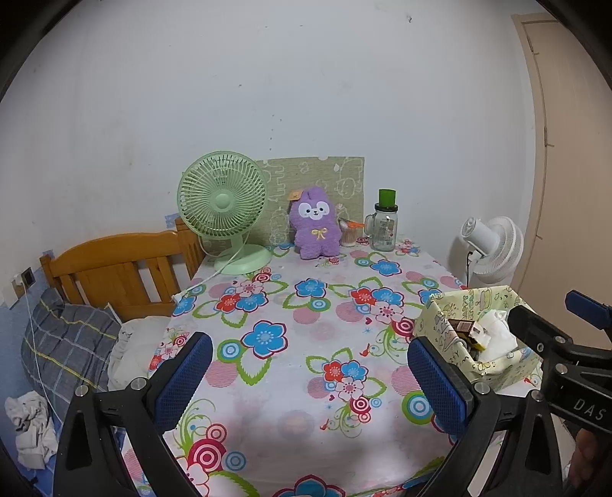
> how far is the fabric basket seen at (462, 304) from the green cap seen at (385, 195) in real life
(A) 0.640 m
(B) 0.418 m
(C) 0.274 m
B
> The purple plush: how wide?
(A) 0.216 m
(B) 0.122 m
B
> Would you say the purple plush or the mint-green desk fan is farther from the camera?
(A) the mint-green desk fan
(B) the purple plush
B
